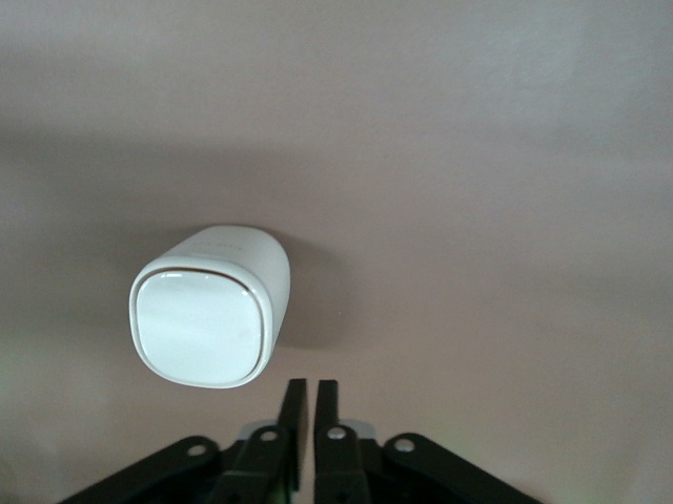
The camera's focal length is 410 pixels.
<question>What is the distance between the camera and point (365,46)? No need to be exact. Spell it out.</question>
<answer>Forty centimetres</answer>
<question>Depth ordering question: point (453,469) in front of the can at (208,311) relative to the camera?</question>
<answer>Yes</answer>
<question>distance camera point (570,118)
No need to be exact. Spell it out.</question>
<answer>Forty-one centimetres</answer>
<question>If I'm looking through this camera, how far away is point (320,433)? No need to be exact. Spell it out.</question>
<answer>Eleven centimetres</answer>
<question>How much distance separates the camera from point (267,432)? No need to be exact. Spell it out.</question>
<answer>Eleven centimetres</answer>
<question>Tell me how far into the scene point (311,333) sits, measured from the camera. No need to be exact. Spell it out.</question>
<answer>Fifty-two centimetres</answer>
